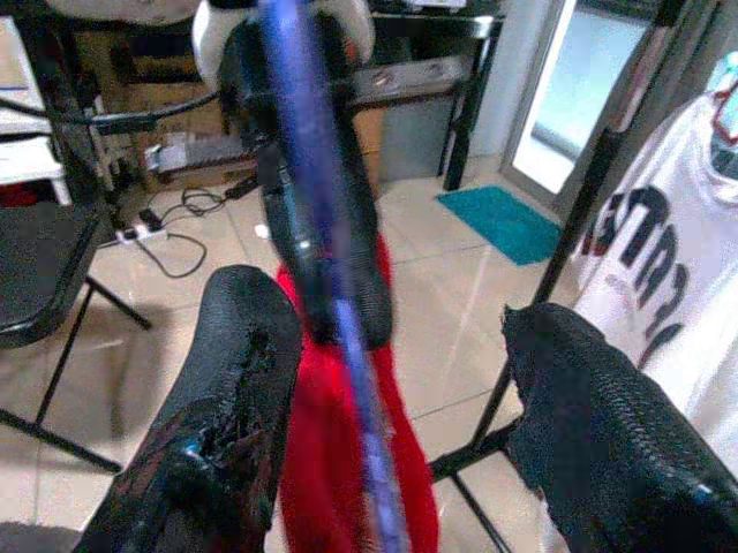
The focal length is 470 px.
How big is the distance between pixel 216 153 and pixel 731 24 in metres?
1.37

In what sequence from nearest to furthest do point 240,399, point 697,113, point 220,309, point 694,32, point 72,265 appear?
point 240,399
point 220,309
point 697,113
point 72,265
point 694,32

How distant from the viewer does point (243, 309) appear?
8.8 centimetres

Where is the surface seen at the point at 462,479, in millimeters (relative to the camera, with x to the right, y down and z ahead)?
(192, 417, 925)

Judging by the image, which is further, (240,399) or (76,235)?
(76,235)

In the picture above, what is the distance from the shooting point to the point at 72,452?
87.3cm

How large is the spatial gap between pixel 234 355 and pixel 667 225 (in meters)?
0.59

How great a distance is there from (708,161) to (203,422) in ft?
1.92

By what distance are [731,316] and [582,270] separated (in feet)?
0.99

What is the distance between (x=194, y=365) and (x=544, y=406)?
0.06m

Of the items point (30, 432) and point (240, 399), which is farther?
point (30, 432)

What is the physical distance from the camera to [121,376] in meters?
1.09

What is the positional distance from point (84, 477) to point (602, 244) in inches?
39.98

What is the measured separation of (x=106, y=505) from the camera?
0.06 meters

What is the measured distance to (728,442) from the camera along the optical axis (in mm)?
460

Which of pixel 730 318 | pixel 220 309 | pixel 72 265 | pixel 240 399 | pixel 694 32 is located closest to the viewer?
pixel 240 399

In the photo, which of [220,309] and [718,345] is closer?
[220,309]

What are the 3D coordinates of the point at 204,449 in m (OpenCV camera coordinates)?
(-0.020, 0.022, 0.057)

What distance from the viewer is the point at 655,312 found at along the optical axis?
0.52m

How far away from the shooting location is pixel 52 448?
949mm

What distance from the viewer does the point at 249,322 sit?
85 millimetres

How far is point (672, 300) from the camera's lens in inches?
19.03

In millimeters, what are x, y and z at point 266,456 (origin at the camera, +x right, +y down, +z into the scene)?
(-14, 26, 66)
